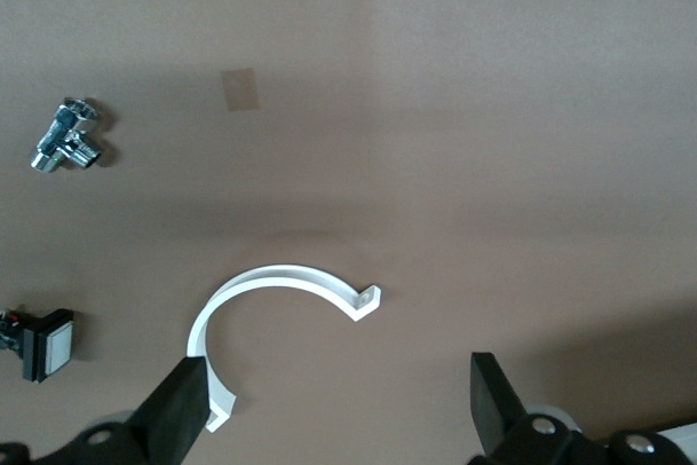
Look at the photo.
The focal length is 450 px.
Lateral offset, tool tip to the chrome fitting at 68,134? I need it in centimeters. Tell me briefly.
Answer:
20.7cm to the left.
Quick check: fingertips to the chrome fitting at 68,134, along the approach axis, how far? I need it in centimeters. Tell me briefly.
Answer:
16.1cm ahead.
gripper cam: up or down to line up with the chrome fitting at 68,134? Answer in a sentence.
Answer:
The gripper should go up.
